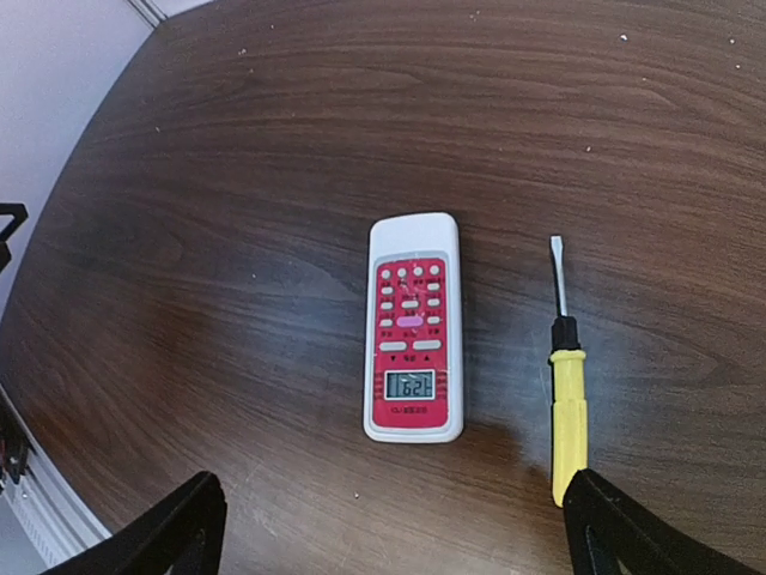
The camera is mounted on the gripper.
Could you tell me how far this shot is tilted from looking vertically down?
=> 27 degrees
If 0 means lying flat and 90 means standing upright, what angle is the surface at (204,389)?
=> 0 degrees
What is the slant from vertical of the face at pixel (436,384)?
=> 87 degrees
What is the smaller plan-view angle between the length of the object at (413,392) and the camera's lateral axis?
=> 88 degrees
